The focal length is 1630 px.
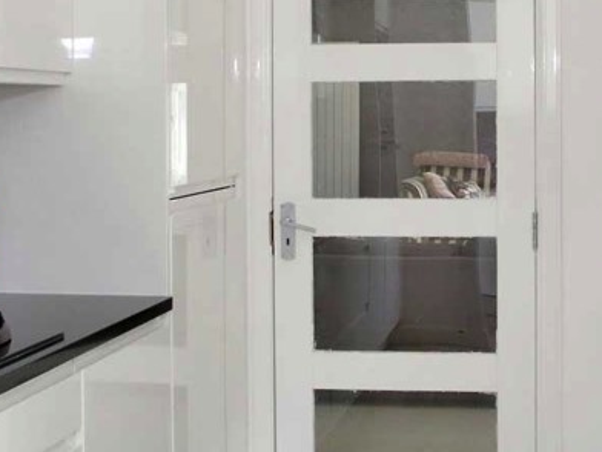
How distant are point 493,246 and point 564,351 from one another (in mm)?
350

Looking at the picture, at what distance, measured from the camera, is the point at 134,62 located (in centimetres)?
375

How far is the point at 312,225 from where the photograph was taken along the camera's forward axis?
185 inches

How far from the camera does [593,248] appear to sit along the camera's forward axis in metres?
4.60

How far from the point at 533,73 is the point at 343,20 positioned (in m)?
0.55

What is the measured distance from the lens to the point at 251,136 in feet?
15.3

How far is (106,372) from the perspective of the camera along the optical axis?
322 centimetres

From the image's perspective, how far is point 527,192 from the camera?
465 cm

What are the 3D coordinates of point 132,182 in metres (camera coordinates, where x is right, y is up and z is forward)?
(-0.39, 0.10, 3.74)

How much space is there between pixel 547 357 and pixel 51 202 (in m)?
1.60

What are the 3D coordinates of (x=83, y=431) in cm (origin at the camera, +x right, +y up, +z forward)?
(-41, -39, 306)

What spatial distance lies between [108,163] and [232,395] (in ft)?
3.18

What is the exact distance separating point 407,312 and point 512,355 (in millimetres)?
316

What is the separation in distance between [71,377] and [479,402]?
1981 millimetres

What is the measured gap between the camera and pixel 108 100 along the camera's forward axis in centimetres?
376

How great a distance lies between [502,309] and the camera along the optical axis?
15.3ft

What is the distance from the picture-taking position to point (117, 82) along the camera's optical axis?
3.76 meters

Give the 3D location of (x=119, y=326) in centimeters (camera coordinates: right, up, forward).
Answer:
(-36, -20, 325)
